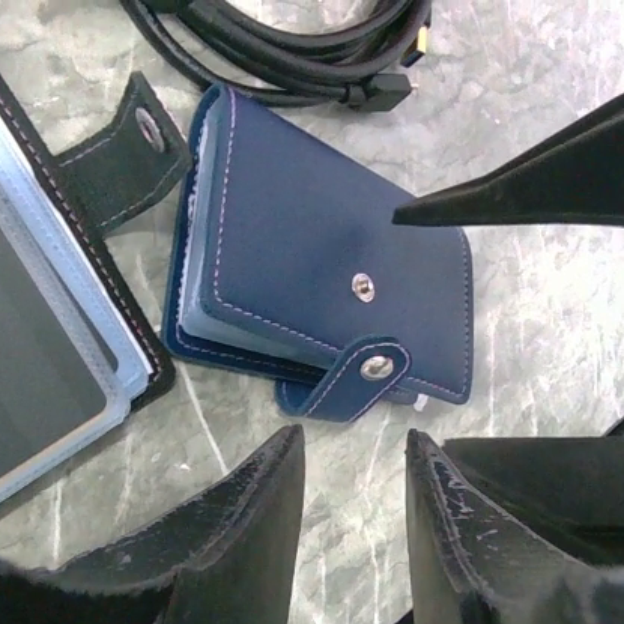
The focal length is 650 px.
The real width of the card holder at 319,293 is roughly 7.5 cm.
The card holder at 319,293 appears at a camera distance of 18.4 cm.
